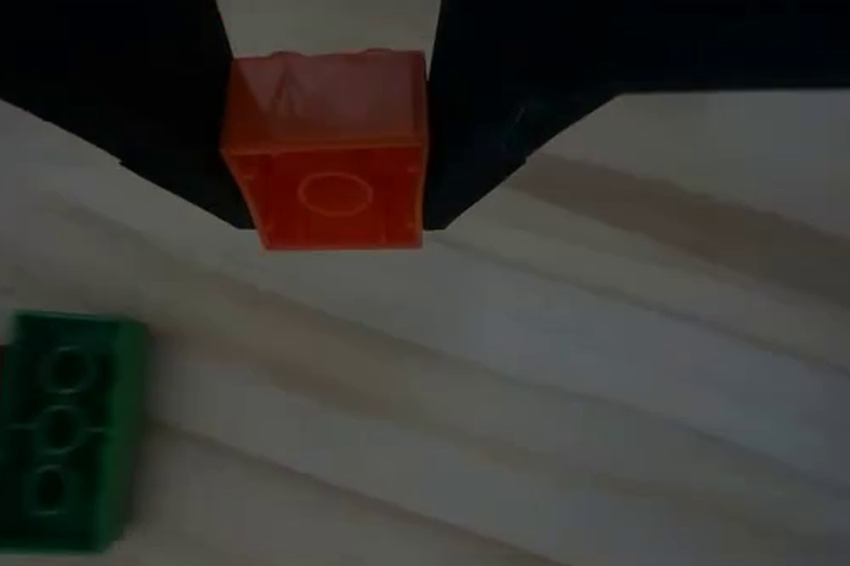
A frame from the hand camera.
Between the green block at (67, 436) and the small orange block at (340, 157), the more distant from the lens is the green block.
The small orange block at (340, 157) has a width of 31 mm.
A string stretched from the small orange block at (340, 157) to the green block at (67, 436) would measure 120 mm.
